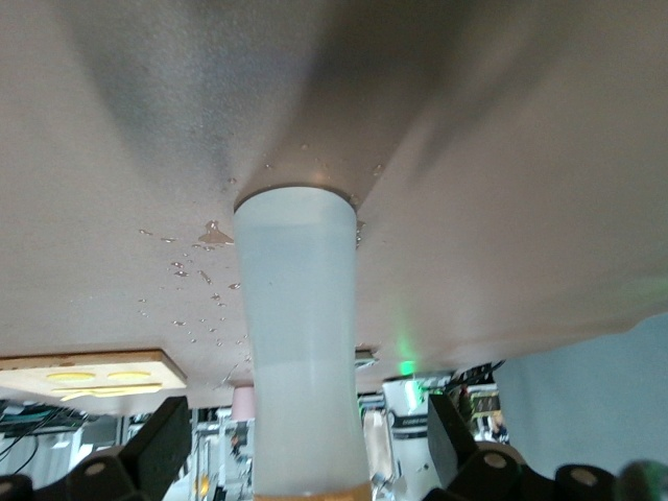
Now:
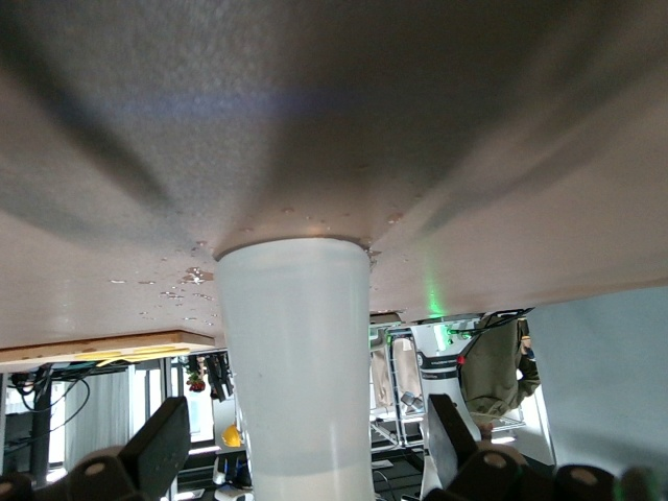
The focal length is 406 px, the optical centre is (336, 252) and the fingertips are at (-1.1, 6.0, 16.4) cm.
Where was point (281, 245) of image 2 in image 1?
[292, 193]
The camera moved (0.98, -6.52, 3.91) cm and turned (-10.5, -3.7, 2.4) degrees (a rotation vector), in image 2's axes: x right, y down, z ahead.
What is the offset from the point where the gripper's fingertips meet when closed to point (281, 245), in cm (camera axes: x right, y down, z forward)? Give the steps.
In image 1: (292, 193)
Lens distortion: small
With the camera's turn undone = (292, 193) rotated by (10.5, 3.7, -2.4) degrees = (313, 116)
Parallax in y = 116 - 245 = -129 px
Pixels from centre = 116 - 252 = -136 px
Depth = (focal length × move down - pixels from centre × move ahead) / parallax = (406 × (-6.52) - (-136) × 3.91) / (-129) = (-2647.12 - (-531.76)) / (-129) = -2115.36 / (-129) = 16.4 cm
Right of the camera = (x - centre x) × depth / focal length = (281 - 336) × 16.4 / 406 = -2.2 cm
Down from the camera = (y - centre y) × depth / focal length = (245 - 252) × 16.4 / 406 = -0.3 cm
From the fingertips = (right, down, depth) - fingertips = (-2.2, -0.3, 16.4) - (-1.1, 6.0, 16.4) = (-1.1, -6.3, 0.0) cm
Would the fingertips close on that exact spot? no
